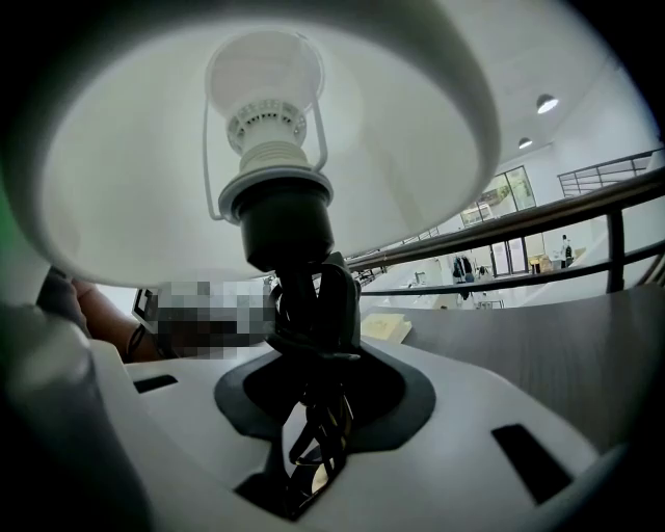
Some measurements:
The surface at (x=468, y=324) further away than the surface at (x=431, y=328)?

No.

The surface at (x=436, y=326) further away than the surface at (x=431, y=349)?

Yes.

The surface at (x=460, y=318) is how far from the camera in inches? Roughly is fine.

18

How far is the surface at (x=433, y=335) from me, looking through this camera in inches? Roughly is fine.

17

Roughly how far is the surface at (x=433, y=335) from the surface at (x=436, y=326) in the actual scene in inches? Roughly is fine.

2

